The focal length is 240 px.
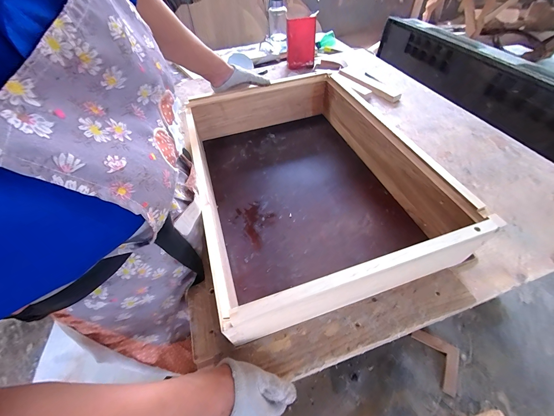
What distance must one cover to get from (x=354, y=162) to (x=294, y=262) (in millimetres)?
321

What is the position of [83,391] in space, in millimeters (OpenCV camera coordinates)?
(-198, 188, 247)

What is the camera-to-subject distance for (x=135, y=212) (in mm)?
190

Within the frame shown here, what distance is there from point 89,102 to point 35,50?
0.043 metres

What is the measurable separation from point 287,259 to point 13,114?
1.227 feet

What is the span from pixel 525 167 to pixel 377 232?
42.1cm

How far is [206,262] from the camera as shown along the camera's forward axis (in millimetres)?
426

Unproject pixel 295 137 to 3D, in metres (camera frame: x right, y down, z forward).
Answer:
(0.051, -0.198, 0.678)

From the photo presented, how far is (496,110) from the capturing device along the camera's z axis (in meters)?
0.867

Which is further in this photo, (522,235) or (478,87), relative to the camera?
(478,87)

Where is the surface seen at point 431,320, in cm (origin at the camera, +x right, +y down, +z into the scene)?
(23.1, 16.8, 36.0)

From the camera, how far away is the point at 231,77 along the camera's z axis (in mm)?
559

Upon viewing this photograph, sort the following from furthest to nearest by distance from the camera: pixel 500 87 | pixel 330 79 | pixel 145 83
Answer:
pixel 500 87 → pixel 330 79 → pixel 145 83

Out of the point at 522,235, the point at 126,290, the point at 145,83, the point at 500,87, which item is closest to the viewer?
the point at 145,83

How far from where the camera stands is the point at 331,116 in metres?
0.681

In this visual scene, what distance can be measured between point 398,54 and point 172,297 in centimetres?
141.9

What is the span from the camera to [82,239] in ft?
0.579

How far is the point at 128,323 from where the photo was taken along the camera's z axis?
33.5 cm

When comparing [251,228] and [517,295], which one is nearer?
[251,228]

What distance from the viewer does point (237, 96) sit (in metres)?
0.638

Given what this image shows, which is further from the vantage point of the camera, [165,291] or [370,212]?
[370,212]

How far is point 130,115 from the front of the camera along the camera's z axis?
213 mm

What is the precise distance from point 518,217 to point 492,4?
2.186 meters
